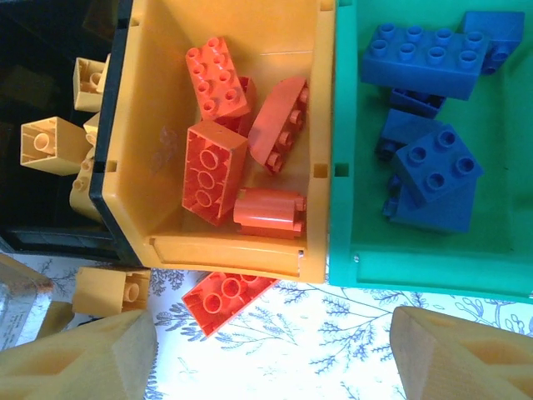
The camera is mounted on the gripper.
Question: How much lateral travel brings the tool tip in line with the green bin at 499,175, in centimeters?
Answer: Best guess: 14.6cm right.

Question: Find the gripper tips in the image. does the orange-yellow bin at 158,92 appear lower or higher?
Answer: In the image, the orange-yellow bin at 158,92 appears higher than the gripper tips.

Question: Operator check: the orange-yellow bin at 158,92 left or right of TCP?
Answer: Left!

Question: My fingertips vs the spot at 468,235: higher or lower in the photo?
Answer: In the photo, the fingertips appear lower than the spot at 468,235.

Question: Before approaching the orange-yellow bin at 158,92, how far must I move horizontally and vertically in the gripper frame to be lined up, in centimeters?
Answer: Go 6.9cm left and 4.7cm up.

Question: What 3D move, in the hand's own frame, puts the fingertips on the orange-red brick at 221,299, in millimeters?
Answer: Go 31mm left, 77mm down and 96mm forward.

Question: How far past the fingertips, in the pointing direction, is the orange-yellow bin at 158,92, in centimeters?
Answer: Looks like 14.4cm.

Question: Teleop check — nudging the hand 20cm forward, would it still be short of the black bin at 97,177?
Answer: no

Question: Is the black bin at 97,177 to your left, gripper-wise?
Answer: yes

